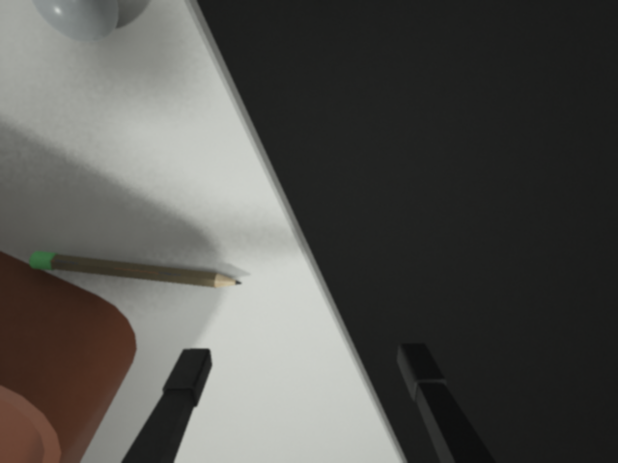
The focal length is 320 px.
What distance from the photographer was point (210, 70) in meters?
0.164

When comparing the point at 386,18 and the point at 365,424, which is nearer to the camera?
the point at 365,424

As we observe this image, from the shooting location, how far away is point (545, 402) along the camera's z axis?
3.458 ft

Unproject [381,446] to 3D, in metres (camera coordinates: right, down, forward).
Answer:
(0.057, 0.169, 0.251)

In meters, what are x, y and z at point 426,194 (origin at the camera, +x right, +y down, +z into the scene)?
(0.302, -0.096, 0.821)

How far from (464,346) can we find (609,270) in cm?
45.3

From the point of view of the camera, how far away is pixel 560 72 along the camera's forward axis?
73.9 centimetres

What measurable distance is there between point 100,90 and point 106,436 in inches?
9.57

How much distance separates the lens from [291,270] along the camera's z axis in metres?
0.201

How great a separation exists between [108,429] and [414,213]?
0.760 meters

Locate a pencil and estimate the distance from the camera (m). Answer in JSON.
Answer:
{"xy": [128, 270], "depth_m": 0.187}

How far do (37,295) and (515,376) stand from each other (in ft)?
4.066

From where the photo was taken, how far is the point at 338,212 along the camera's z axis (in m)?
0.830

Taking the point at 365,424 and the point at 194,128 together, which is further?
the point at 365,424

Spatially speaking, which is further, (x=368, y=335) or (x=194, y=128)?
(x=368, y=335)

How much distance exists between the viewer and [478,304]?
928 millimetres

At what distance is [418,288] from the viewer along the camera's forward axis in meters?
0.907

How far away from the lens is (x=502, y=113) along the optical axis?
76.4 centimetres
